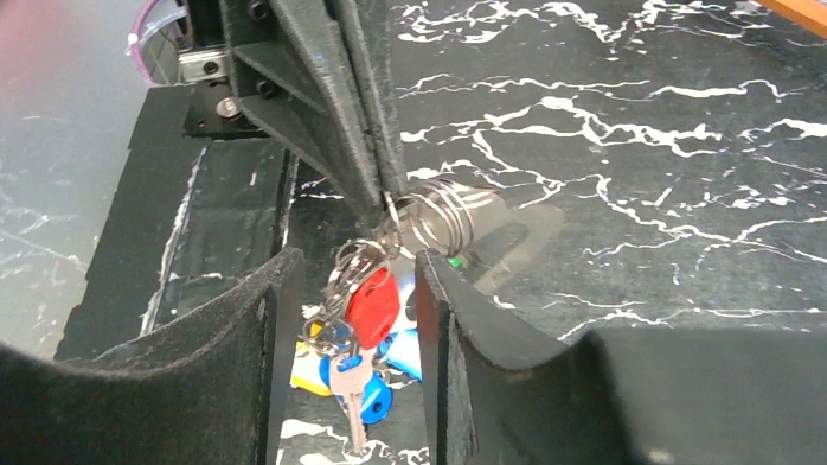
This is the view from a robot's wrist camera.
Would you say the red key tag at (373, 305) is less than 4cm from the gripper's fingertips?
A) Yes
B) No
A) Yes
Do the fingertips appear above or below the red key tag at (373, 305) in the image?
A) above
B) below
A) above
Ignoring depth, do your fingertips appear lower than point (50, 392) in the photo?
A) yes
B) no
B) no
